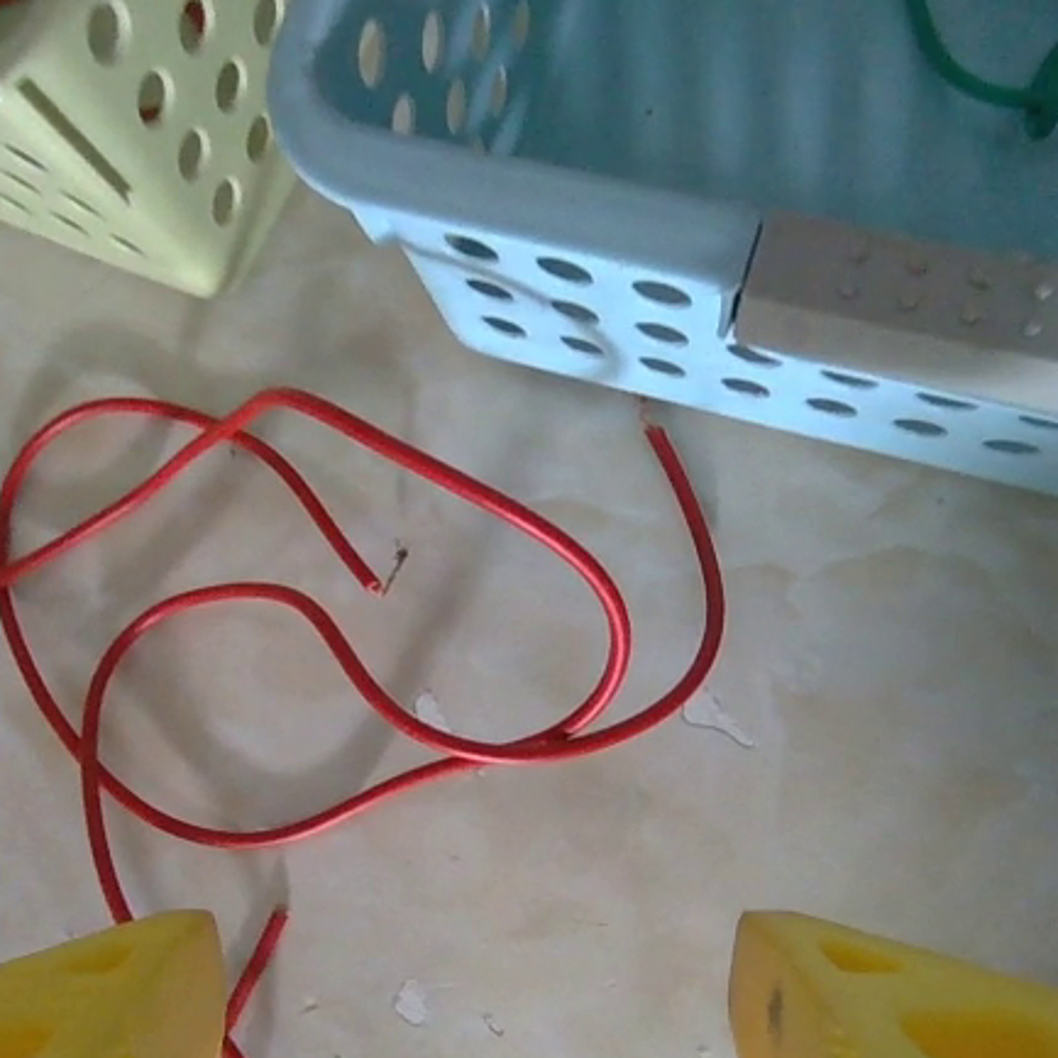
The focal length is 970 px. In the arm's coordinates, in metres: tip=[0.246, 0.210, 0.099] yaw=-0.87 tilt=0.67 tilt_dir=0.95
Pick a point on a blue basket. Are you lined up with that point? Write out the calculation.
Blue basket: at (734, 208)
Where the gripper would land if it went straight down: (568, 878)
Error right in the picture ≈ 0.029 m
Error up in the picture ≈ 0.080 m
Picture right, in the arm's axes = (cos(yaw), sin(yaw)) = (cos(-0.87), sin(-0.87)) = (0.645, -0.764)
Picture up, in the arm's axes = (-sin(yaw), cos(yaw)) = (0.764, 0.645)
Move = error right * picture right + error up * picture up = 0.029 * (0.645, -0.764) + 0.080 * (0.764, 0.645) = (0.080, 0.029) m
New position = tip + move = (0.246, 0.210) + (0.080, 0.029) = (0.326, 0.239) m
Length of the move = sqrt(0.080^2 + 0.029^2) = 0.085 m
Lined up (within 0.02 m)? 0.085 >= 0.02, so no
